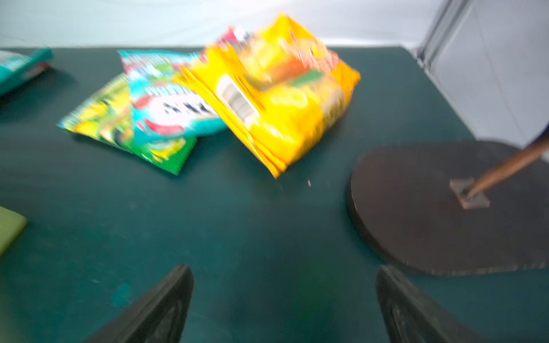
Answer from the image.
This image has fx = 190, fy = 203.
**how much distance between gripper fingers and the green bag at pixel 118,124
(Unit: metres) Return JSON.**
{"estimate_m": 0.254}

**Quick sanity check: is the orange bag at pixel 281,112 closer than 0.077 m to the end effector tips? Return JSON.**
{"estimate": false}

